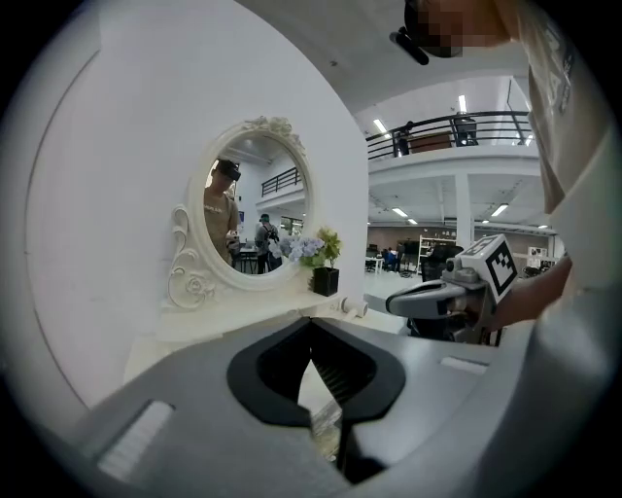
(1) the depth at the spot at pixel (248, 166)? Round it. Spell it out.
Solution: fifty centimetres
(2) Tell me the distance from the viewpoint to the hair dryer near (351, 307). Round it. Spell it out.
Solution: sixty-six centimetres
(3) Camera distance of the spot at pixel (436, 187)? Round it. Spell it out.
Solution: two hundred fifty-two centimetres
(4) closer one? the spot at pixel (393, 214) / the spot at pixel (416, 201)
Solution: the spot at pixel (416, 201)
(5) Give me the depth of the spot at pixel (288, 122). Round it. Spell it out.
Solution: fifty-two centimetres
(6) Find the depth of the spot at pixel (432, 159). Round it. Spell it out.
Solution: two hundred three centimetres
(7) Please report the distance between the lens and the spot at pixel (311, 115). Round it. Spell it out.
Solution: sixty-five centimetres
(8) Based on this photo, what's the distance between the hair dryer near (351, 307) and the spot at pixel (288, 122)? Round it. Spell it out.
Solution: ninety centimetres
